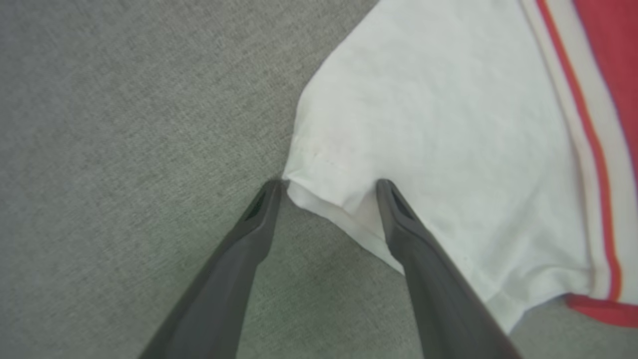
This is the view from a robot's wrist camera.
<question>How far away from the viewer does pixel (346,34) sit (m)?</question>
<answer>0.089 metres.</answer>
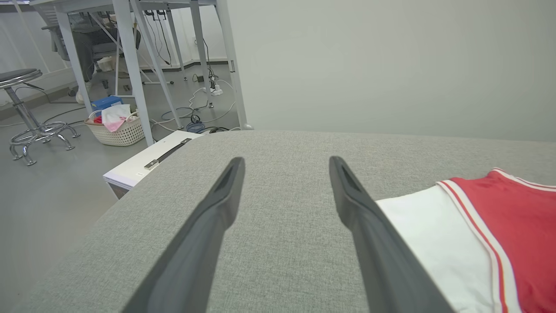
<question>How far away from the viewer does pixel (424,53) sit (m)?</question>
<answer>0.501 metres.</answer>
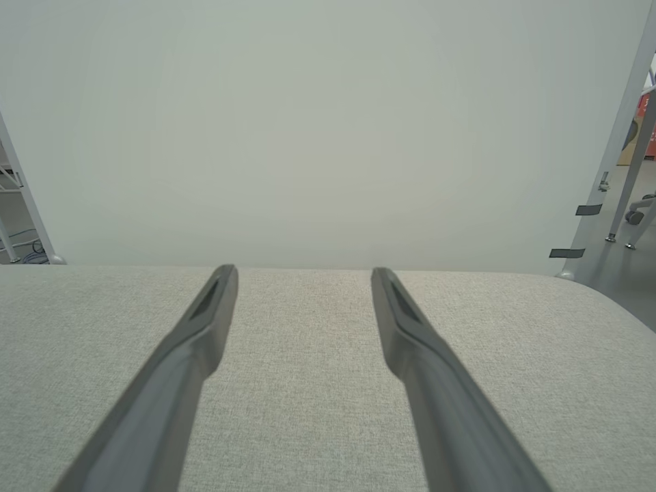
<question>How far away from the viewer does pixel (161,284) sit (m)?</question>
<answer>0.440 metres.</answer>
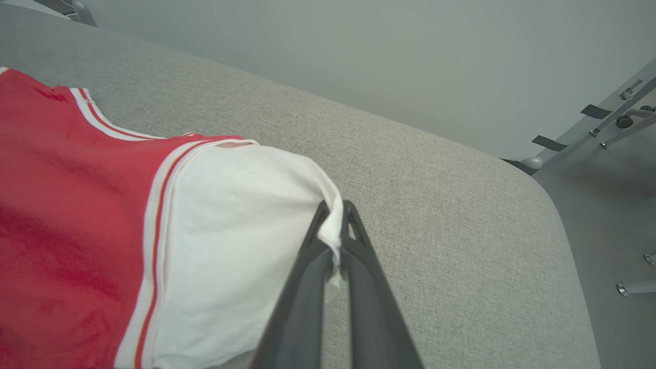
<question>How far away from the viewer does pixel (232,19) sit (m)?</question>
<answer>0.515 metres.</answer>
